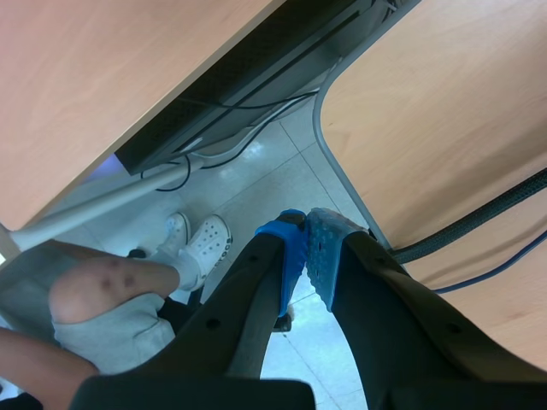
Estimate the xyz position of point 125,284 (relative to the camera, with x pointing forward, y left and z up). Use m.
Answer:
(0.648, 0.293, -0.141)

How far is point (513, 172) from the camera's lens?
0.29 metres

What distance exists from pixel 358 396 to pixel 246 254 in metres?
1.34

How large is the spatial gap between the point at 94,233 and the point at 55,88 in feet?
3.42

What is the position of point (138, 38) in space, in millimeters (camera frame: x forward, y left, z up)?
(344, 143, 180)

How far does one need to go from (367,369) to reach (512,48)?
0.981 feet

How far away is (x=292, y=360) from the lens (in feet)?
4.08

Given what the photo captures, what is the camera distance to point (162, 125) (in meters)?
0.53

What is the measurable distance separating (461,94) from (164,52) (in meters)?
0.29

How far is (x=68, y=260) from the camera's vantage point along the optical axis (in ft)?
2.63

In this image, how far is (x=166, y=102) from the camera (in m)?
0.37

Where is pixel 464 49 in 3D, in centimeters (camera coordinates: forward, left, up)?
(27.3, -15.5, 13.3)

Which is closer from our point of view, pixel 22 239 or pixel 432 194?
pixel 432 194

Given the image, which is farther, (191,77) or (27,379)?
(27,379)

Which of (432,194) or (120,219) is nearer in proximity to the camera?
(432,194)

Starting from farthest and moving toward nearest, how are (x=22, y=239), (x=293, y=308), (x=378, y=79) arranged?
(x=293, y=308), (x=22, y=239), (x=378, y=79)

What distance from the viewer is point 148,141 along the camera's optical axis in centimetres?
54.4

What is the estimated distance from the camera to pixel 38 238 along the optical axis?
0.54 meters

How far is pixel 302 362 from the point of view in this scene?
123.3 centimetres

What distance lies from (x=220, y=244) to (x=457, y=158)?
0.85 metres

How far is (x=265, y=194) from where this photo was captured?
1.08 metres

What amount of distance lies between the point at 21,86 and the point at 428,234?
1.557ft

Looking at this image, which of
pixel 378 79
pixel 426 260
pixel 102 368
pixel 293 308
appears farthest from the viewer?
pixel 293 308
